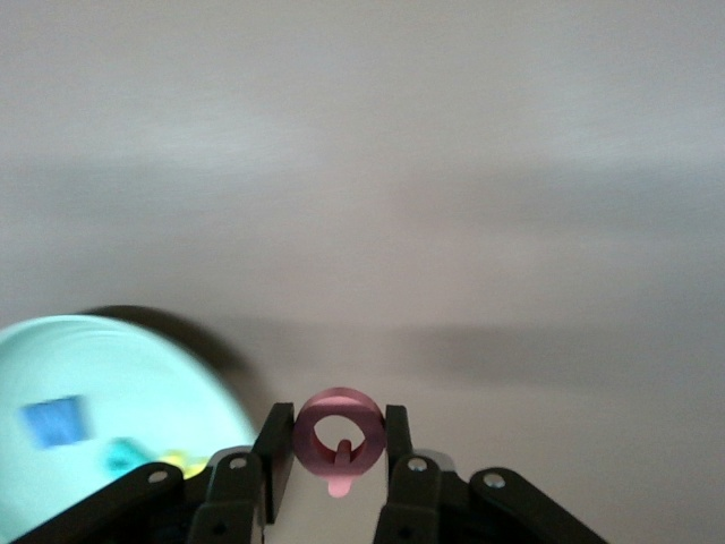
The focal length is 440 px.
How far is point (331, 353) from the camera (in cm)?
25.8
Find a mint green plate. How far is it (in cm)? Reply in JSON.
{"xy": [103, 374], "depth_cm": 27.1}
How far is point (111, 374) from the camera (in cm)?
27.0
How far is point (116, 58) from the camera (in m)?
0.232
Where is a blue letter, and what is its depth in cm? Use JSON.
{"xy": [53, 422], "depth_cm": 27.7}
